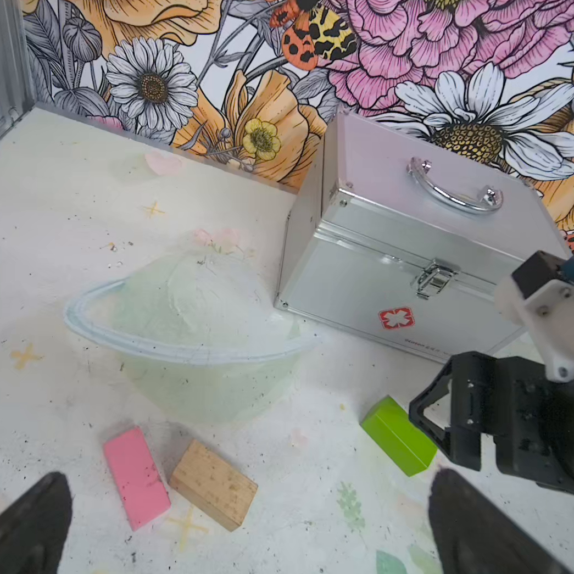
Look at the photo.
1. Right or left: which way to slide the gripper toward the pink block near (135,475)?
left
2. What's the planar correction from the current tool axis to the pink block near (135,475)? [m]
left: 0.085 m / down: 0.154 m
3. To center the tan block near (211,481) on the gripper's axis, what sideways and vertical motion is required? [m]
left: 0.028 m / down: 0.157 m
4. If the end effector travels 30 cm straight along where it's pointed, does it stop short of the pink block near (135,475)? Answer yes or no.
no
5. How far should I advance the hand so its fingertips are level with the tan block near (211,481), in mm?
approximately 122 mm
